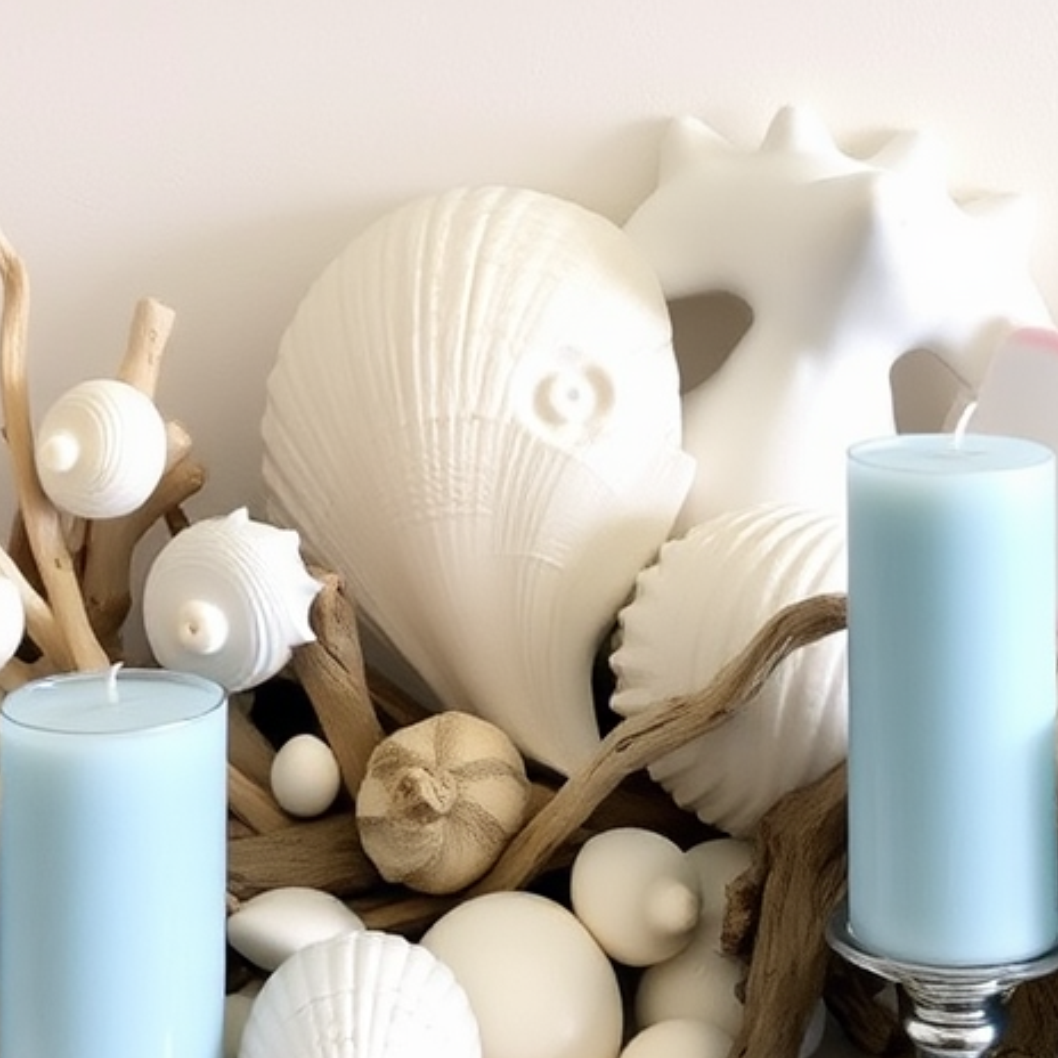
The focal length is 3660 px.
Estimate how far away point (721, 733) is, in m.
1.061
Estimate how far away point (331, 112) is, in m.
1.189
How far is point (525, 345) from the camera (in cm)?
110.9
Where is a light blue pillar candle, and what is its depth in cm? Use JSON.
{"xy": [110, 954], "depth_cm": 96.7}
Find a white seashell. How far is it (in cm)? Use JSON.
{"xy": [486, 445], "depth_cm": 110.3}
